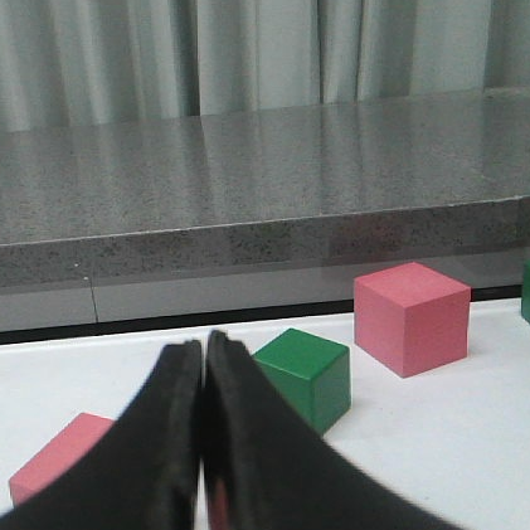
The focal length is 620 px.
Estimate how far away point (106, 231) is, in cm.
53.8
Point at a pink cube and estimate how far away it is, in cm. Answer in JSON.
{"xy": [412, 310], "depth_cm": 44.3}
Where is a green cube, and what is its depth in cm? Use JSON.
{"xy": [306, 366], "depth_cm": 39.6}
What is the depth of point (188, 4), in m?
1.05
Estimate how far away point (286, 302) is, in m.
0.57
